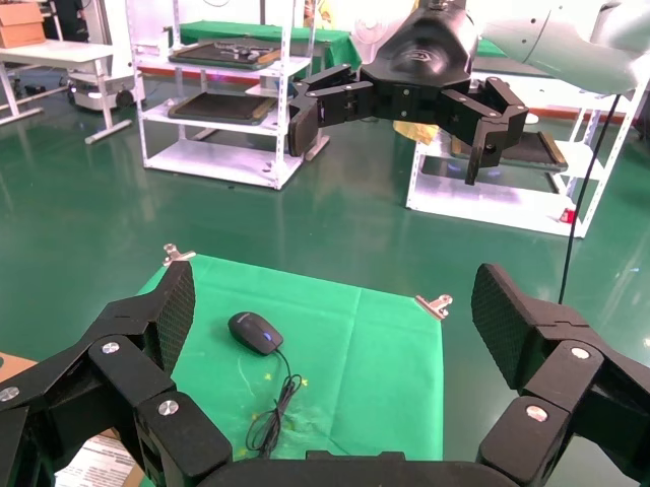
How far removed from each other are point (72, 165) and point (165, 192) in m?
0.787

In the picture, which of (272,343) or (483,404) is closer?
(272,343)

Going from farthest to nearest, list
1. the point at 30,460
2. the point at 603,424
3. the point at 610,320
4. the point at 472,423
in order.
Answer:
the point at 610,320 → the point at 472,423 → the point at 603,424 → the point at 30,460

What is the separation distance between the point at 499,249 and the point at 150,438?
2580mm

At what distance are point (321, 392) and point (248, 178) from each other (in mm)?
2409

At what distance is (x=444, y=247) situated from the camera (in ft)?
8.048

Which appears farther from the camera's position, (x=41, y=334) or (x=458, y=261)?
(x=458, y=261)

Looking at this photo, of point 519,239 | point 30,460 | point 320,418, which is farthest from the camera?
point 519,239

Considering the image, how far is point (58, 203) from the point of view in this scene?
254.3 centimetres

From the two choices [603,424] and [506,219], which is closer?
[603,424]

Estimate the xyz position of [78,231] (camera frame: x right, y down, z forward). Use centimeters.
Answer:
(-132.4, -6.3, 231.7)

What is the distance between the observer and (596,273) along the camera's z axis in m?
2.301

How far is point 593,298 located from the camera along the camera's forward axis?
212.4 cm

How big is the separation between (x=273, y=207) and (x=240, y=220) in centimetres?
25.0

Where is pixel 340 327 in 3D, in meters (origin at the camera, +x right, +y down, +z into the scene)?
(0.028, 0.157, 0.827)

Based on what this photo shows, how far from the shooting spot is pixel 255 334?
75.3 centimetres

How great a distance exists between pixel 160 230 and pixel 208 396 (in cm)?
188.1

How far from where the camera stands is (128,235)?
231.8 cm

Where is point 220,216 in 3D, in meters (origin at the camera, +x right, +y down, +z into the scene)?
(-0.608, -0.156, 2.554)

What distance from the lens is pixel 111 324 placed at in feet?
0.377

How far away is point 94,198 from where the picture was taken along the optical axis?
2.623m

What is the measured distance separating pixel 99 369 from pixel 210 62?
2.544 meters

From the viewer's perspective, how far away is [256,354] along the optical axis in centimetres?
75.1
